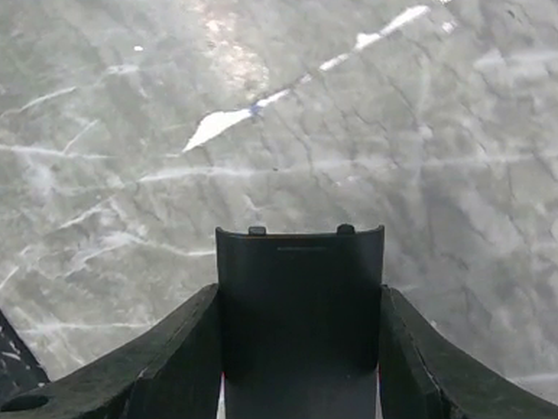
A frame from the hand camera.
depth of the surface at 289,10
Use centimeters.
Estimated at 17.4 centimeters.
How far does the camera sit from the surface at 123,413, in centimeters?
It's 7.5 centimeters away.
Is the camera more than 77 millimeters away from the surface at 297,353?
Yes
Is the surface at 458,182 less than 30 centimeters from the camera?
Yes
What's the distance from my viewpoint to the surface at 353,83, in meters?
Close to 0.175 meters.
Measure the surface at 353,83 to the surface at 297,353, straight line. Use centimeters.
That's roughly 8.5 centimeters.
